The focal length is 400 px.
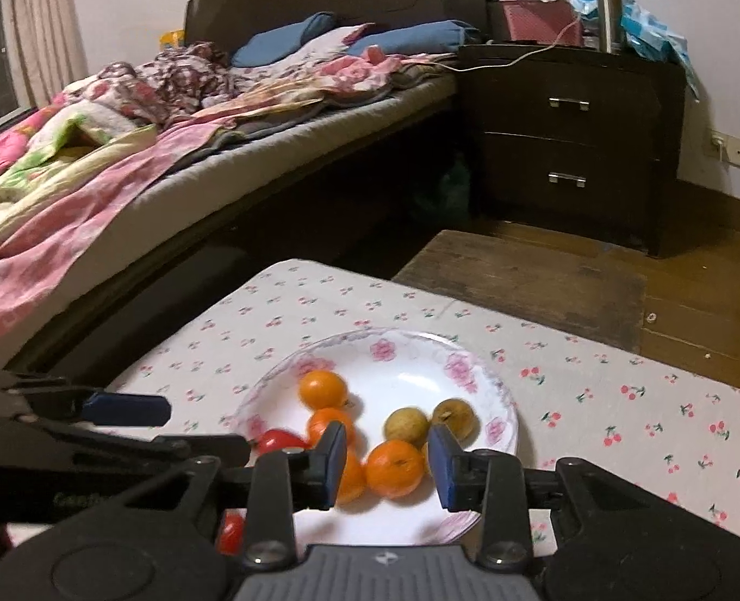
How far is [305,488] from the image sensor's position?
3.59 inches

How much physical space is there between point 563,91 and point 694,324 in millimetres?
599

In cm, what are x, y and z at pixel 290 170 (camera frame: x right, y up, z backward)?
(-11.6, 18.9, -56.1)

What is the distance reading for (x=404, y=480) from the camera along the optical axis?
0.21m

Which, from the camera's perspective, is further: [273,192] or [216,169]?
[273,192]

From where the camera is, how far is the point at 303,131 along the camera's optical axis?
1.821 feet

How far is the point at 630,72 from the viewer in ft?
2.14

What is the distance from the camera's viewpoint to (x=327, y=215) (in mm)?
645

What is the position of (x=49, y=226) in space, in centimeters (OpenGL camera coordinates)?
(-33.3, 8.6, -32.0)

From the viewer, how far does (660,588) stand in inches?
1.39

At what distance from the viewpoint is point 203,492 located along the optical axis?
6.9 cm

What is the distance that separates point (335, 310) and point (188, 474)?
32.9cm

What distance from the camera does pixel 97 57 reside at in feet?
6.59

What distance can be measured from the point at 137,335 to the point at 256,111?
0.36 m

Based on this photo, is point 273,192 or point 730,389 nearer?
point 730,389

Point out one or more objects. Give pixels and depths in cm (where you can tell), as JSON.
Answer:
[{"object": "red tomato", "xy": [280, 440]}, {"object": "dark two-drawer nightstand", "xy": [567, 141], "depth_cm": 84.1}, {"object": "white floral plate", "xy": [398, 344], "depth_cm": 31.0}]

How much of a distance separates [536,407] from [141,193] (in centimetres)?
43.9

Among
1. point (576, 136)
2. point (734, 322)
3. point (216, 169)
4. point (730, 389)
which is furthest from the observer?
point (576, 136)
